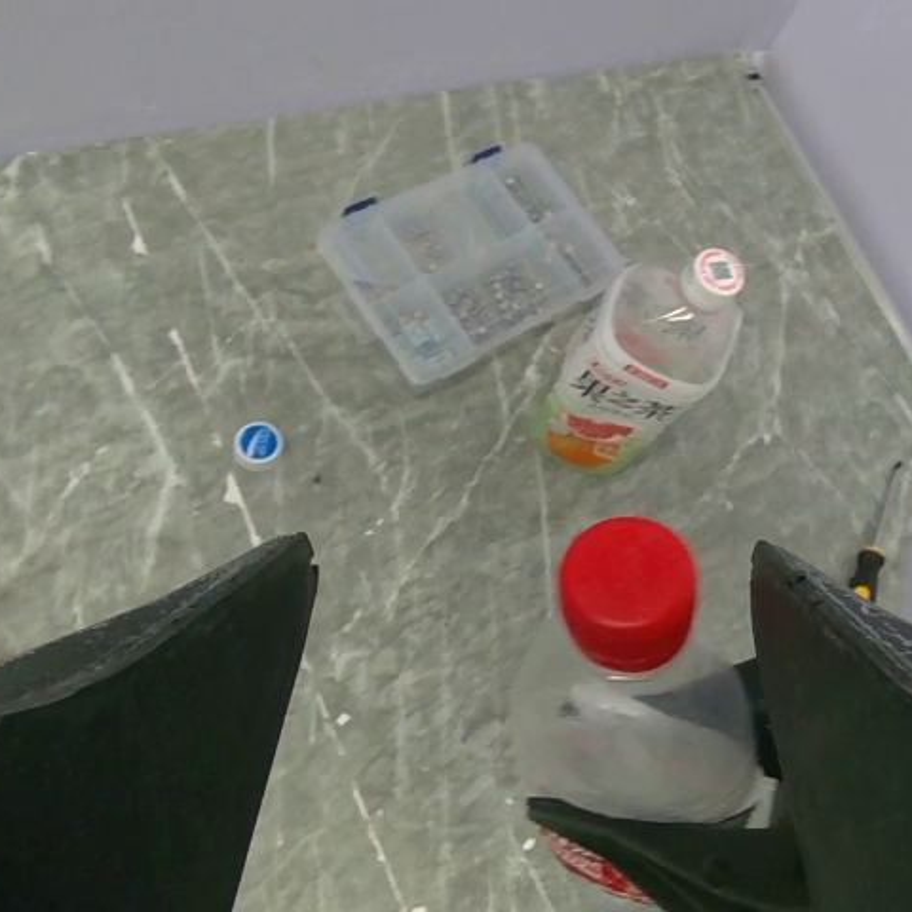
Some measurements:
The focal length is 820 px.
**If the left half of the photo were blacked out, could you still see the white cap at 715,276?**
Yes

**If you rotated this photo by 180 degrees, would the red cap at 629,578 be the lower of the two, compared with the white cap at 715,276?**
No

**If pixels are streamed from the bottom row upward, does the white cap at 715,276 arrive after the red cap at 629,578?**
Yes

**If the red cap at 629,578 and the white cap at 715,276 swapped places, would the red cap at 629,578 end up farther from the camera than it is now?**
Yes

